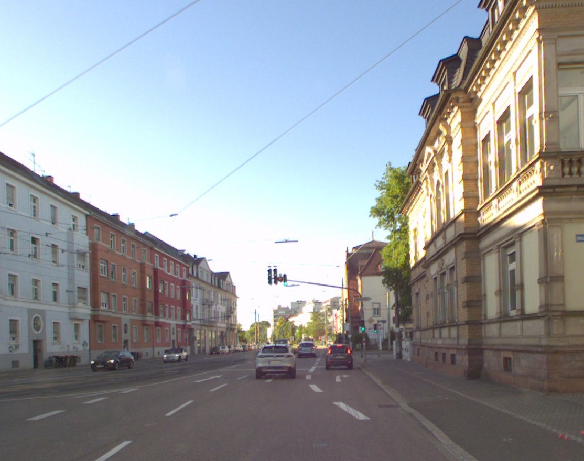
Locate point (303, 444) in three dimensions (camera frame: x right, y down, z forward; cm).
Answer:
(17, 304, 691)

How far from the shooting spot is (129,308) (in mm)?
60313

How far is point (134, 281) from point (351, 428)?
193 feet

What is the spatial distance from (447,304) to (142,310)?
5100 cm

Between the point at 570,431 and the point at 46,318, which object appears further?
the point at 46,318

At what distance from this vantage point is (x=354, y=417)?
31.4 ft

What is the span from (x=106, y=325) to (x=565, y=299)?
4997 centimetres

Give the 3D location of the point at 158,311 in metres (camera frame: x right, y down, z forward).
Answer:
(-18.16, 11.01, 68.89)

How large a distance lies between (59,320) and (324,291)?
2349cm

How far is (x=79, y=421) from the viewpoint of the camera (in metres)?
9.52

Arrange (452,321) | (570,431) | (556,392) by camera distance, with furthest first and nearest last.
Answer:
(452,321) > (556,392) > (570,431)

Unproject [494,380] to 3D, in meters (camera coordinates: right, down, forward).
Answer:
(6.50, 4.72, 15.54)

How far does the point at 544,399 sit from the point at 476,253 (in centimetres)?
806

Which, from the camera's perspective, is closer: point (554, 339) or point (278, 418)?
point (278, 418)

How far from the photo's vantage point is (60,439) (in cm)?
765

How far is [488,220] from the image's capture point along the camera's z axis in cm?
1681

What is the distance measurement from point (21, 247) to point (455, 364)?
35.2m

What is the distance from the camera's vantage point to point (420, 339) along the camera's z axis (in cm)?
2975

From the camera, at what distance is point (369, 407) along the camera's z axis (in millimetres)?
11190

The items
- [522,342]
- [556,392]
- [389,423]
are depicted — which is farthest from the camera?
[522,342]

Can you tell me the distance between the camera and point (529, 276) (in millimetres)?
13784

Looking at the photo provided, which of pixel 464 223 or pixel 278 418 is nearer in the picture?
pixel 278 418

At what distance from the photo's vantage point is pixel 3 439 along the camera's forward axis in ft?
25.2
